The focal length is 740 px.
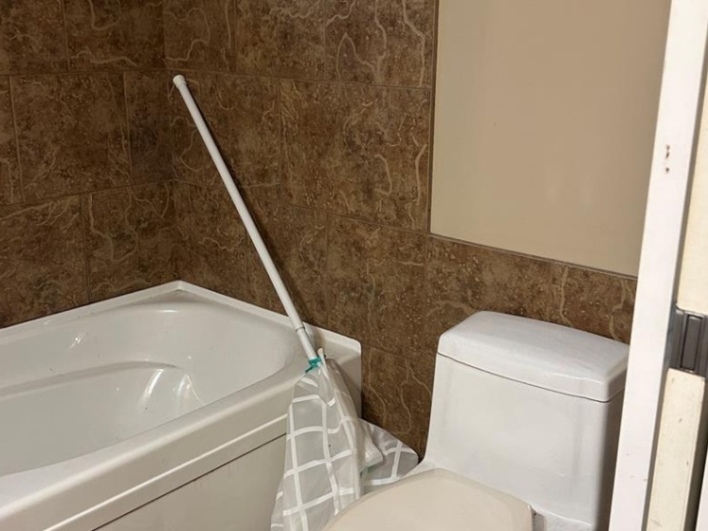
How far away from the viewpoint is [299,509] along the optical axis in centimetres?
169

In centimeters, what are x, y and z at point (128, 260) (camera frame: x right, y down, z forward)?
(-71, -2, 235)

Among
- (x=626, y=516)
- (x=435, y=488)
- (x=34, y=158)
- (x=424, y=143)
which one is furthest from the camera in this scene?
(x=34, y=158)

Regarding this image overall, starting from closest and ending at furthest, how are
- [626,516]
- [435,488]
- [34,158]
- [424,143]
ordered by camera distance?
[626,516] → [435,488] → [424,143] → [34,158]

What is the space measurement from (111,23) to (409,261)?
3.71ft

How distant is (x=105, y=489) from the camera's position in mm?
1484

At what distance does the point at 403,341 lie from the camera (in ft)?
6.25

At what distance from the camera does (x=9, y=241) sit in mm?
2060

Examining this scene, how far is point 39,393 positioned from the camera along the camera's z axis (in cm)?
207

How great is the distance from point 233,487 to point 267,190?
83 cm

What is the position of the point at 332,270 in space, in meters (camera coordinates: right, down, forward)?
(-0.06, 0.01, 2.02)

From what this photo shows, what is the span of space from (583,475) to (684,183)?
2.99ft

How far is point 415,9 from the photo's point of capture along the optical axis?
166 centimetres

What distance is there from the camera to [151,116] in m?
2.31

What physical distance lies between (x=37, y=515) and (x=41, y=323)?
88cm

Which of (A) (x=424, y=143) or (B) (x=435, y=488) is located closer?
(B) (x=435, y=488)

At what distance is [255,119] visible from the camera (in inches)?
82.2

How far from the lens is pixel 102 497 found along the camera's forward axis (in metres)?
1.48

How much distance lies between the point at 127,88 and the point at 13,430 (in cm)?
102

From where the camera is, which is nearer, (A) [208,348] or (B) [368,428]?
(B) [368,428]

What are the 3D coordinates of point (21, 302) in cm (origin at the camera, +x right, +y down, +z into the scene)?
(-94, 10, 212)

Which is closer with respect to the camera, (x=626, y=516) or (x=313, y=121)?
(x=626, y=516)

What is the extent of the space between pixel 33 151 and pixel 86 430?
0.79 metres
